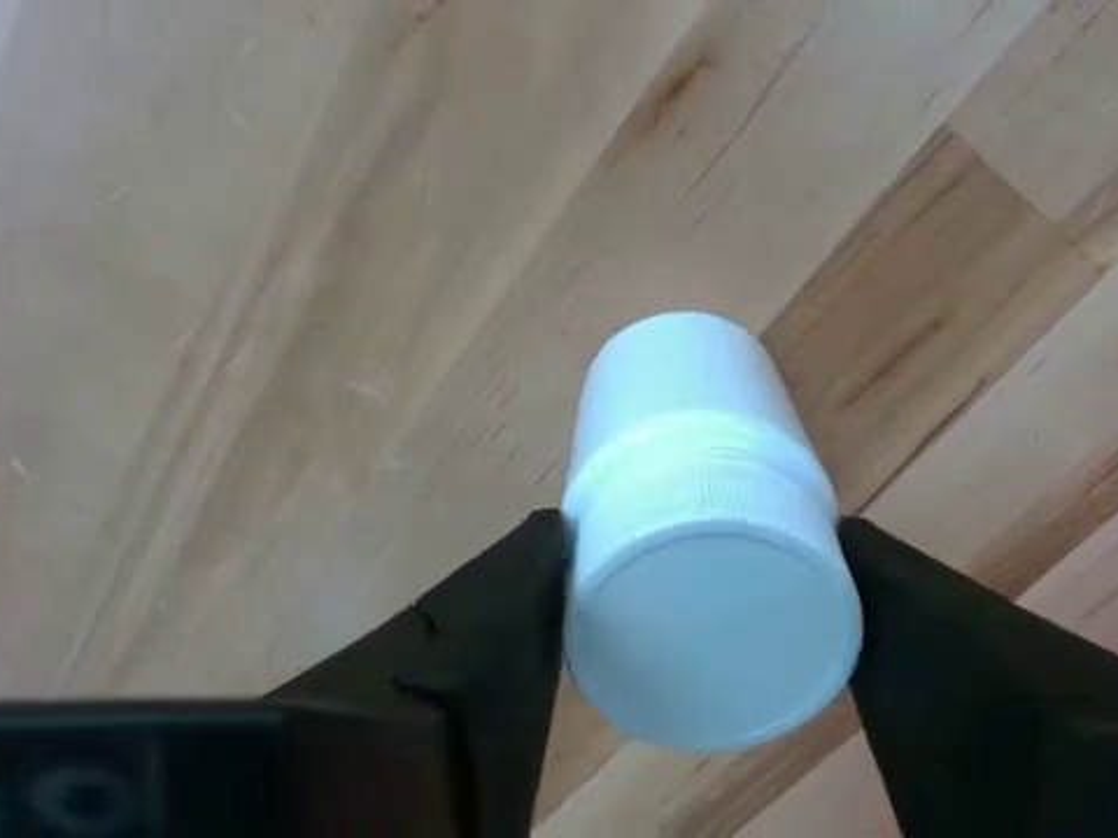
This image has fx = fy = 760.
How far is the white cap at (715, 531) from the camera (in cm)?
9.1
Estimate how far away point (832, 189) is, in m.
0.134
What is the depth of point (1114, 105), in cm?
12.8
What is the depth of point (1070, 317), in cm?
14.4
